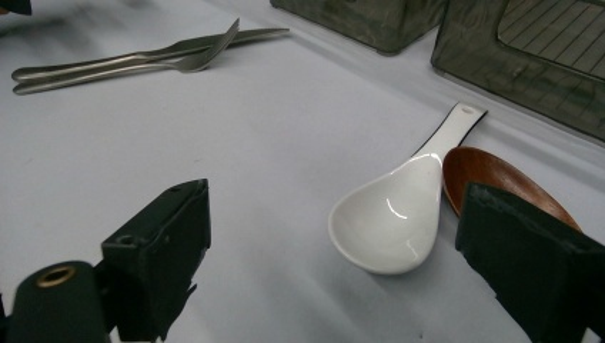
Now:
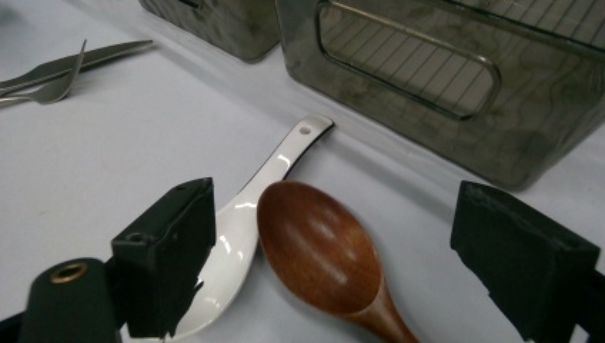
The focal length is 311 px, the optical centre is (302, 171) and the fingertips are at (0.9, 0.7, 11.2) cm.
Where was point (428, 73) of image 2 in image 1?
out of view
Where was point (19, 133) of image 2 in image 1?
[164, 94]
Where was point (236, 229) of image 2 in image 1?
[417, 186]
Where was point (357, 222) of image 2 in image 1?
[546, 193]
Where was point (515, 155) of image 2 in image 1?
out of view
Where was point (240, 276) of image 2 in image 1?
[433, 229]
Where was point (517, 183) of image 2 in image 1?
out of view
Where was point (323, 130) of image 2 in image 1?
[483, 113]
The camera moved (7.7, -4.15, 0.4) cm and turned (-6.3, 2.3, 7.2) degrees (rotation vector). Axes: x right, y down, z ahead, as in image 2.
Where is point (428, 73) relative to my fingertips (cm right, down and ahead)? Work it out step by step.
In image 1: out of view, so can't triangulate
Estimated depth ≈ 12.9 cm
Right of the camera = (x - centre x) * depth / focal length = (428 - 302) * 12.9 / 311 = 5.2 cm
Down from the camera = (y - centre y) * depth / focal length = (73 - 171) * 12.9 / 311 = -4.1 cm
From the fingertips = (right, down, depth) - fingertips = (5.2, -4.1, 12.9) - (0.9, 0.7, 11.2) = (4.3, -4.8, 1.7) cm
Between the fingers? no
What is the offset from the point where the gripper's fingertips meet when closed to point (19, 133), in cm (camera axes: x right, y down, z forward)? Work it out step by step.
In image 1: (164, 94)
Lens distortion: small
With the camera's turn undone = (164, 94) rotated by (6.3, -2.3, -7.2) degrees = (133, 75)
Shift in x = 133 - 19 = 114 px
Pixels from centre = 133 - 302 = -169 px
Depth = (focal length * move right - pixels from centre * move ahead) / shift = (311 * 7.7 - (-169) * 0.4) / 114 = (2394.7 - (-67.6)) / 114 = 2462.3 / 114 = 21.6 cm
Right of the camera ≈ -19.8 cm
Down from the camera ≈ -2.7 cm
From the fingertips = (right, down, depth) - fingertips = (-19.8, -2.7, 21.6) - (0.9, 0.7, 11.2) = (-20.7, -3.4, 10.4) cm
Between the fingers? no
